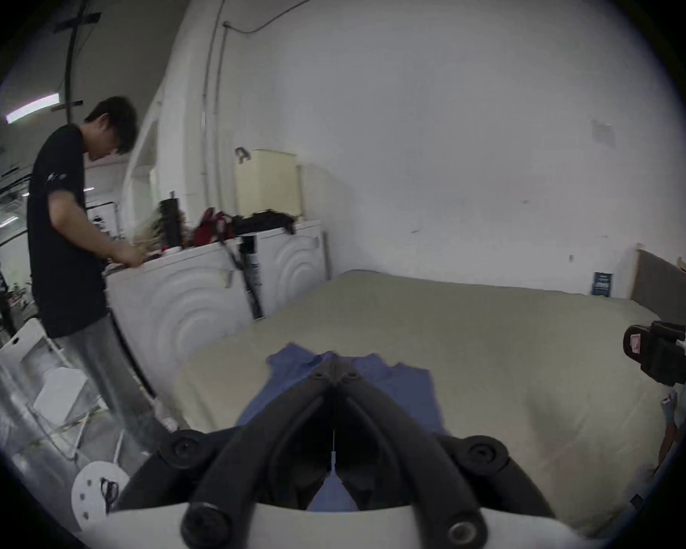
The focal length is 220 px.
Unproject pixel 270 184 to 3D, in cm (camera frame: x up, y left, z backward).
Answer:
(55.8, 44.8, -121.3)

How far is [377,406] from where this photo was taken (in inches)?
2.78

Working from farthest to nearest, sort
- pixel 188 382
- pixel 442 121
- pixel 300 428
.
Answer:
pixel 442 121
pixel 188 382
pixel 300 428

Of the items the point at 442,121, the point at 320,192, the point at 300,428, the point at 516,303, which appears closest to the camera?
the point at 300,428

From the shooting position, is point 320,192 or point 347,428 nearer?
point 347,428

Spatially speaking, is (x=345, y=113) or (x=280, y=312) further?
(x=345, y=113)

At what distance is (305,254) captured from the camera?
4.082ft

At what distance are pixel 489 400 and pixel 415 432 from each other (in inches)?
19.63

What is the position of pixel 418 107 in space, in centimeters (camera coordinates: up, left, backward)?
(97.3, -44.8, -95.8)

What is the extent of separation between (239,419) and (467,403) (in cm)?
51.5

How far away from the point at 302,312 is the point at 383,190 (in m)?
0.868

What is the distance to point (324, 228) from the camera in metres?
1.520

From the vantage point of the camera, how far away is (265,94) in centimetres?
139.0

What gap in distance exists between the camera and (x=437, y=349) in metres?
0.574

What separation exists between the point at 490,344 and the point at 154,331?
1.101 metres

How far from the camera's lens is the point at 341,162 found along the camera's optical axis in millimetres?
1306

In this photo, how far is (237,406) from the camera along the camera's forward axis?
16.56 inches

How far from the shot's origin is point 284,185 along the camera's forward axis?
1.308 m

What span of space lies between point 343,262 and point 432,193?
758 mm

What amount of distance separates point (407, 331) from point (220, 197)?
170.4 centimetres

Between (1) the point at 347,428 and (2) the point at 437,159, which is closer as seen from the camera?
(1) the point at 347,428

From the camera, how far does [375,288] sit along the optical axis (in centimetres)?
107.3

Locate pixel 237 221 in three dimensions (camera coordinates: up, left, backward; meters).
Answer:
(0.283, 0.566, -1.049)
